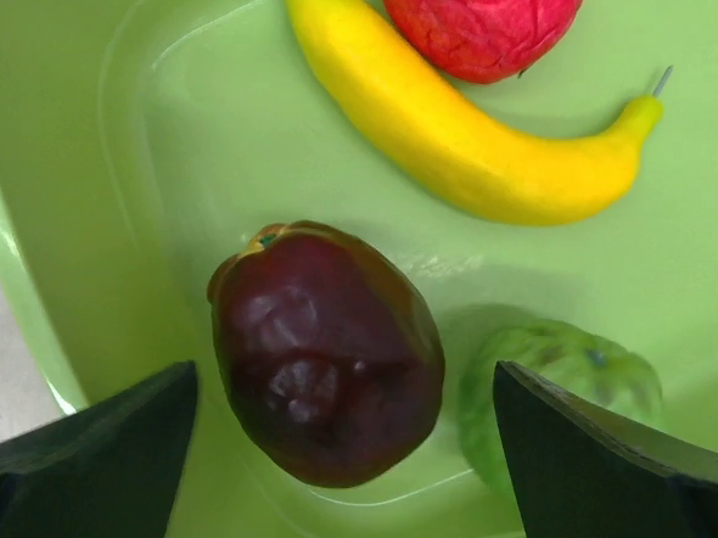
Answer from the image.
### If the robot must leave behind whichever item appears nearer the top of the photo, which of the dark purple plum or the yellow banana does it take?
The dark purple plum

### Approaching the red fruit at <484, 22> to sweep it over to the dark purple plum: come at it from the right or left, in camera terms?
Right

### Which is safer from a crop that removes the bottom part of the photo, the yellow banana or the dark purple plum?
The yellow banana

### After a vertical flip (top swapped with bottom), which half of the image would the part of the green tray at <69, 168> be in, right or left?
Left

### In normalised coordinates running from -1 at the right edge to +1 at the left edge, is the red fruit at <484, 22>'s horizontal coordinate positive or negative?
Negative

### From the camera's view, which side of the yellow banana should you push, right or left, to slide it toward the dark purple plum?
Right

